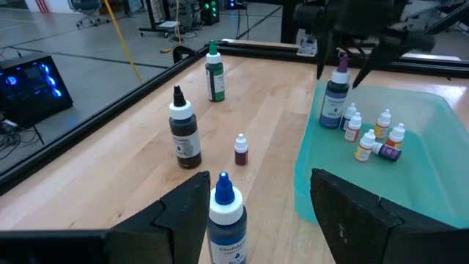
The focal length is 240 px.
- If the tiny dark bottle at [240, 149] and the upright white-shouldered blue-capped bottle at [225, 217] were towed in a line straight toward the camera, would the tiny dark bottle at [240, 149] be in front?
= no
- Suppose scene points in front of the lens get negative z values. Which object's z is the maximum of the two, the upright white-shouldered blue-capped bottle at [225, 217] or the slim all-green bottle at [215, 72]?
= the upright white-shouldered blue-capped bottle
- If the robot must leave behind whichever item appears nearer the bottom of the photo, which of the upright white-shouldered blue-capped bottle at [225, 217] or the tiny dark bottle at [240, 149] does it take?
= the tiny dark bottle
